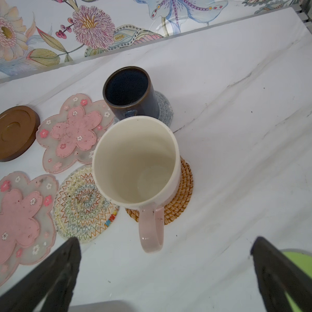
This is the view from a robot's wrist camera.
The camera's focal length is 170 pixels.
Determine whether the grey-blue coaster at (163, 108) is within 0.54 m of the end-effector fingertips. Return a boolean.
Answer: True
Estimate how far from the lens the pink handle at (151, 232) is. Measure in m.
Answer: 0.145
From the end effector's own viewpoint, up or down to point at the small navy mug at (128, 92)?
Answer: up
Gripper needs to go left or right to reach the small navy mug at (128, 92)?
Answer: left
If I wanted my jaws lined up with the pink handle at (151, 232), how far would I slide sideways? Measure in m.
Answer: left 0.009
Does the tan woven coaster at (184, 189) lie on the left-hand or right-hand side of the gripper?
Answer: right
